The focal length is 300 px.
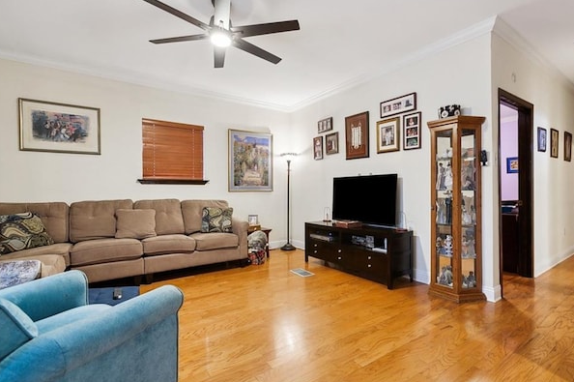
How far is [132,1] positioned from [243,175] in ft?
9.78

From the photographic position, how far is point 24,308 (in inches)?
54.5

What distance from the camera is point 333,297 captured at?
9.75 feet

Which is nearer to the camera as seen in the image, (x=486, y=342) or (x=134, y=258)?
(x=486, y=342)

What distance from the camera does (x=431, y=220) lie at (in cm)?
306

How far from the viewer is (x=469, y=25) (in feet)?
9.25

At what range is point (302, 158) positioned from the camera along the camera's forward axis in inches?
212

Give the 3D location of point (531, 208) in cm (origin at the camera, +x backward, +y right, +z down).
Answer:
(-341, 283, 20)

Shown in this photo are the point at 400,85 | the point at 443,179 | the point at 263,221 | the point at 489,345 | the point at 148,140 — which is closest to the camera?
the point at 489,345

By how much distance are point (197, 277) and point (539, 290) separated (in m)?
3.77

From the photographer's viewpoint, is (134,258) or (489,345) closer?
(489,345)

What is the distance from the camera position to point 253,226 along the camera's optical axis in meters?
4.83

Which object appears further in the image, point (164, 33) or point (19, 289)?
point (164, 33)

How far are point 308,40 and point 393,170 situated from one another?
1815mm

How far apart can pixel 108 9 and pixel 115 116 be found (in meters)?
1.78

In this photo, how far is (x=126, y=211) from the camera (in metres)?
3.86

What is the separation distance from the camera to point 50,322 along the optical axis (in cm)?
131

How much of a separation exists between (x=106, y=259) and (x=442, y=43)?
4.26m

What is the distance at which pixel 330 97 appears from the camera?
4737 millimetres

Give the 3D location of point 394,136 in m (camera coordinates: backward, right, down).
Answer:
(-3.67, 1.33, -0.67)

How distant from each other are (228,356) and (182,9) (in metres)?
2.79

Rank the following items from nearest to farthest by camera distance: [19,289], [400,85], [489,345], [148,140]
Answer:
[19,289] < [489,345] < [400,85] < [148,140]

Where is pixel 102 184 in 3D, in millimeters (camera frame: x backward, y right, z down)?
(-4056, -2431, -91)
